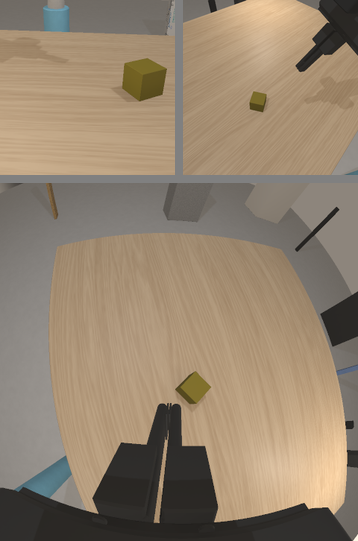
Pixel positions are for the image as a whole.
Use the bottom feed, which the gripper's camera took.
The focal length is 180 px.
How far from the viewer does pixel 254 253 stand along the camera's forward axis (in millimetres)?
658

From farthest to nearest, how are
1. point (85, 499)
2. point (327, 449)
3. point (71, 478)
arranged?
1. point (71, 478)
2. point (327, 449)
3. point (85, 499)

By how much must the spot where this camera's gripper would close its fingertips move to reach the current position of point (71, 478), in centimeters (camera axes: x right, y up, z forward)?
(-66.5, -69.8, 70.6)

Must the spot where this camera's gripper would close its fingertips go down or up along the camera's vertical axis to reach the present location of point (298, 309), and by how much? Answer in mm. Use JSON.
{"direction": "up", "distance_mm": 265}

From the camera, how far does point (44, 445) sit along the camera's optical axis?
34.14 inches

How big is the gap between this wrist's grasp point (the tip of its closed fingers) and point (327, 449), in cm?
77.8

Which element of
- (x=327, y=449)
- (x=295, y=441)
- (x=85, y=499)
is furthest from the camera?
(x=327, y=449)

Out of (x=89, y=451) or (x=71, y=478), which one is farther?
(x=71, y=478)

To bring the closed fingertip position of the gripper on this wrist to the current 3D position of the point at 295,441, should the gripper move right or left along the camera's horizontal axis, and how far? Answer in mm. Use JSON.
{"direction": "right", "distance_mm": 395}

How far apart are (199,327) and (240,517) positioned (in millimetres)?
573

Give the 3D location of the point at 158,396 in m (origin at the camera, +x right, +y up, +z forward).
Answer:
(-0.047, -0.080, 0.419)

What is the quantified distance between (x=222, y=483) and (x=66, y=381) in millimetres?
470

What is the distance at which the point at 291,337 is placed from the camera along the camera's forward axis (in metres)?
0.578

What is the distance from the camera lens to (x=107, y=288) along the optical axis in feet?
1.491

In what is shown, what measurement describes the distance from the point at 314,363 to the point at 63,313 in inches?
34.00

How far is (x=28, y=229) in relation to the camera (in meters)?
1.187

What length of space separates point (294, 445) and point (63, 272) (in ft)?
2.992

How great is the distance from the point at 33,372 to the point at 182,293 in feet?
3.667

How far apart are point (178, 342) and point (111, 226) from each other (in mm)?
1753

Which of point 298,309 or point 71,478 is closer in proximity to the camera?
point 298,309

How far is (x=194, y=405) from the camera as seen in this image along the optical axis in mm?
434

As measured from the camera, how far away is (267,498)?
41.2 cm

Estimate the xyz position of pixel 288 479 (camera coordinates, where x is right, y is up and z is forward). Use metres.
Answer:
(0.363, -0.385, 0.443)

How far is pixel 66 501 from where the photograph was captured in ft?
2.618

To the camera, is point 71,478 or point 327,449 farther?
point 71,478

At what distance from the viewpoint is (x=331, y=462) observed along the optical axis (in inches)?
19.88

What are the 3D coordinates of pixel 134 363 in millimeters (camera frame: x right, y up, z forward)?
(-105, -3, 424)
